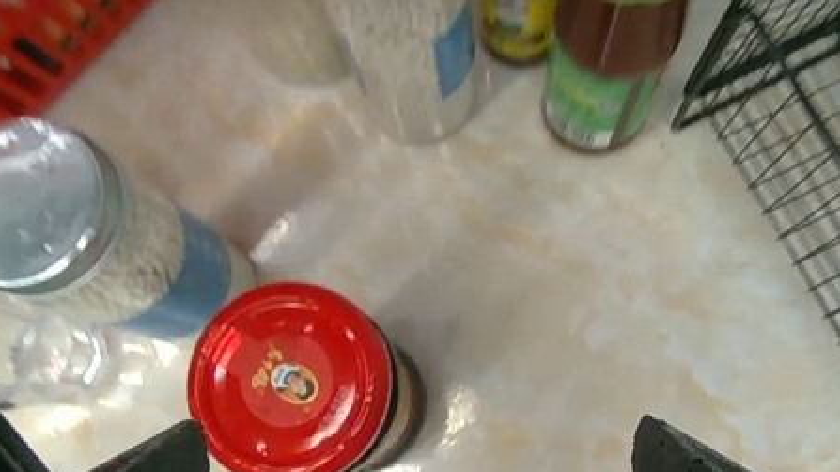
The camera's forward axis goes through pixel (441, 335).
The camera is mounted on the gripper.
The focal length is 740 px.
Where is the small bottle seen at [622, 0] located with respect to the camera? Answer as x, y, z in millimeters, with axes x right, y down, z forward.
62, -115, 252
